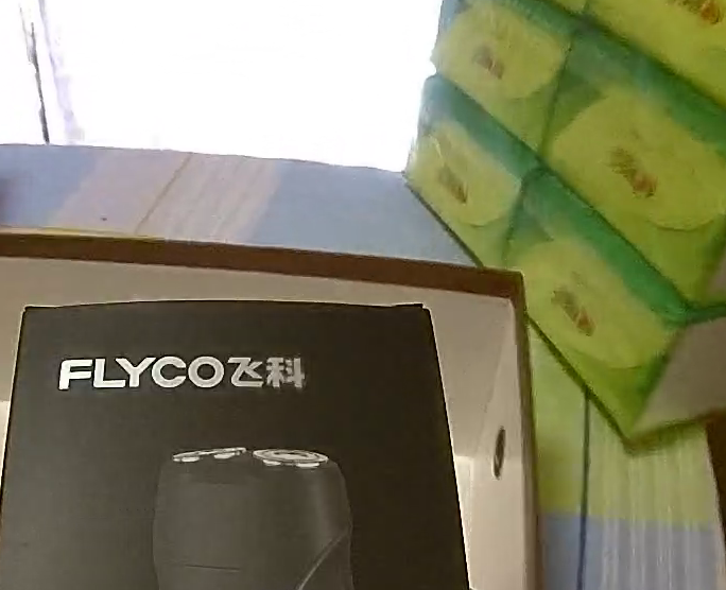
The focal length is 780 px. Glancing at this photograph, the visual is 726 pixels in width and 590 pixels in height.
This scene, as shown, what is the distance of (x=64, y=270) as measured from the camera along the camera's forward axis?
1.025 ft

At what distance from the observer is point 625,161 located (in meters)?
0.339

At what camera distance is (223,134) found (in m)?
1.380

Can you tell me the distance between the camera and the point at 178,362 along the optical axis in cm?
11.5

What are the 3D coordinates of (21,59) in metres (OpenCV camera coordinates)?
(-0.585, -0.433, 1.249)

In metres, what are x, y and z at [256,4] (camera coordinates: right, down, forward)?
(-0.161, -0.485, 1.228)

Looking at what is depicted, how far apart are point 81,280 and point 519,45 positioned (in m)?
0.246

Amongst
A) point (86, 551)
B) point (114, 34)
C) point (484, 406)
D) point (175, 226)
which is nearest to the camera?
point (86, 551)

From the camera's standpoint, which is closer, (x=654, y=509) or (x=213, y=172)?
(x=654, y=509)

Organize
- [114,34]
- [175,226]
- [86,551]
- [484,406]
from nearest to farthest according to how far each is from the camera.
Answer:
[86,551] < [484,406] < [175,226] < [114,34]

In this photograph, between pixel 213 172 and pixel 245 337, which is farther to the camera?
pixel 213 172

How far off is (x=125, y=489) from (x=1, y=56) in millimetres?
1364

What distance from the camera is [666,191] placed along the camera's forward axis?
32.1 cm

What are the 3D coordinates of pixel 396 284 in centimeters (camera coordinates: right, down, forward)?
(1.4, -0.4, 31.9)

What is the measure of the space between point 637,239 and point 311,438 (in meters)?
0.272

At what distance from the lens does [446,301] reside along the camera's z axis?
31.9 cm

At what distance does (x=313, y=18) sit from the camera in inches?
49.23

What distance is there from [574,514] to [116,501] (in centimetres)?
29.5

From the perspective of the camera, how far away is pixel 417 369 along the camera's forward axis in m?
0.121

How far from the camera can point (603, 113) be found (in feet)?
1.133

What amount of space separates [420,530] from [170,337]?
0.048 metres

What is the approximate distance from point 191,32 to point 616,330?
107.7 cm

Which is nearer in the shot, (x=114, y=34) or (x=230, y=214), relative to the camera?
(x=230, y=214)
